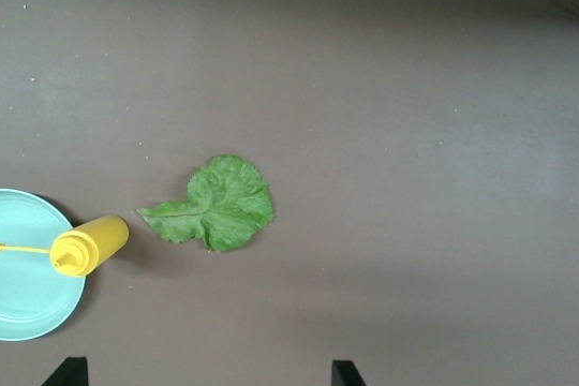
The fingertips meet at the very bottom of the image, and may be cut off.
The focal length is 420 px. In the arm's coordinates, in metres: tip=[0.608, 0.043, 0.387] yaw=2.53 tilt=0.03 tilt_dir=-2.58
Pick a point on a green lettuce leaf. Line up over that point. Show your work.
Green lettuce leaf: at (227, 206)
Where the gripper would land: (225, 238)
Offset right in the image ≈ 0.005 m
Offset up in the image ≈ 0.042 m
Image right, in the arm's axes = (cos(yaw), sin(yaw)) = (cos(2.53), sin(2.53)) = (-0.819, 0.574)
Image up, in the arm's axes = (-sin(yaw), cos(yaw)) = (-0.574, -0.819)
Move = offset right × image right + offset up × image up = 0.005 × (-0.819, 0.574) + 0.042 × (-0.574, -0.819) = (-0.028, -0.032) m
Target = tip + move = (0.608, 0.043) + (-0.028, -0.032) = (0.580, 0.011) m
Distance to move = √((-0.028)² + (-0.032)²) = 0.043 m
Lined up already (within 0.02 m)? 0.043 ≥ 0.02, so no
